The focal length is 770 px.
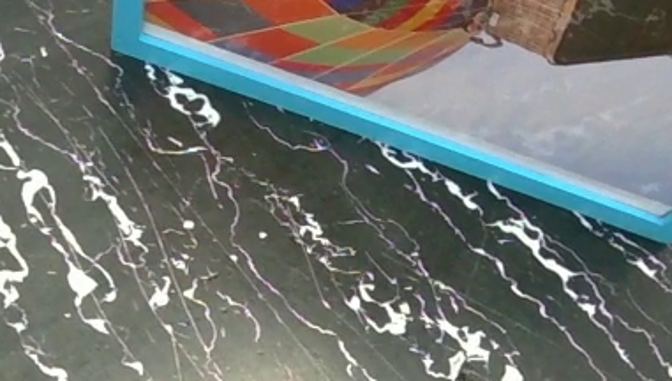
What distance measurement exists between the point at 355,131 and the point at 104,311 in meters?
0.227

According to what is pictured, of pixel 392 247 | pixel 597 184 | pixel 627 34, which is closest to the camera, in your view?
pixel 627 34

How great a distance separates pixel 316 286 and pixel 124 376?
137 mm

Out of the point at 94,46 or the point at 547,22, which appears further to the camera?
the point at 94,46

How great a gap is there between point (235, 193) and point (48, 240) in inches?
5.00

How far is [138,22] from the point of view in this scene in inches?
20.23

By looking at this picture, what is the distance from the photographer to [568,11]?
45.6 centimetres

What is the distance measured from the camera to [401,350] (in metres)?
0.485

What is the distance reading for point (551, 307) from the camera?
53.9cm

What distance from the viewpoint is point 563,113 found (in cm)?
52.1

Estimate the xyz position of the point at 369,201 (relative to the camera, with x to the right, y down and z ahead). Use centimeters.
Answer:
(2.2, 0.9, 54.0)

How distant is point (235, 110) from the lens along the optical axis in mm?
549

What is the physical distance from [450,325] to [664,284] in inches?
7.03

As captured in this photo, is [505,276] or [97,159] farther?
[505,276]

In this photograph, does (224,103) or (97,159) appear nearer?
(97,159)

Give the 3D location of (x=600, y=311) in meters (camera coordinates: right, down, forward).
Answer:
(0.181, 0.085, 0.551)

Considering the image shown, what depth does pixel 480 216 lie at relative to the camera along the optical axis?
1.850 feet

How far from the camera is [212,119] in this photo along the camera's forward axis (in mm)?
537

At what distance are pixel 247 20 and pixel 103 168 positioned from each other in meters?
0.132

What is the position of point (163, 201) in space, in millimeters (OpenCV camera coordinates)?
(-112, 7, 489)

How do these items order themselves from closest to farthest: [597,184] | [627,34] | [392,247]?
[627,34] < [392,247] < [597,184]

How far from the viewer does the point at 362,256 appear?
51.3 cm

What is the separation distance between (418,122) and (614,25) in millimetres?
141
